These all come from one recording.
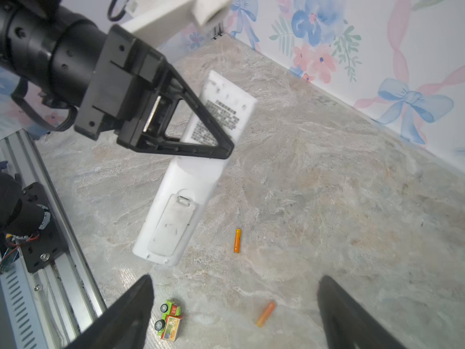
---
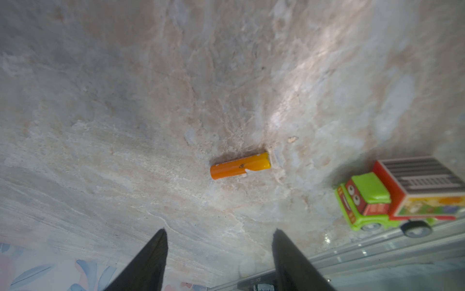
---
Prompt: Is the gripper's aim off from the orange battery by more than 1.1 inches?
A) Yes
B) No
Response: A) Yes

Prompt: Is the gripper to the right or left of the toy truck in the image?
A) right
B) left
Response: B) left

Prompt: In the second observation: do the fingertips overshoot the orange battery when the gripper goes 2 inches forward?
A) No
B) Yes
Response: B) Yes

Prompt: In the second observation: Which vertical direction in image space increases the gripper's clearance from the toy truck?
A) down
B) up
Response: A) down

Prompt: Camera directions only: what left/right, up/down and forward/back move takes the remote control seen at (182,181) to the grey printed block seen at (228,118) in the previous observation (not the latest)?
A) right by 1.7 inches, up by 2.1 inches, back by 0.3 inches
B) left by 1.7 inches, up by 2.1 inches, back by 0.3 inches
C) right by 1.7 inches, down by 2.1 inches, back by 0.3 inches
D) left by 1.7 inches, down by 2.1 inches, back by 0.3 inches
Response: A) right by 1.7 inches, up by 2.1 inches, back by 0.3 inches

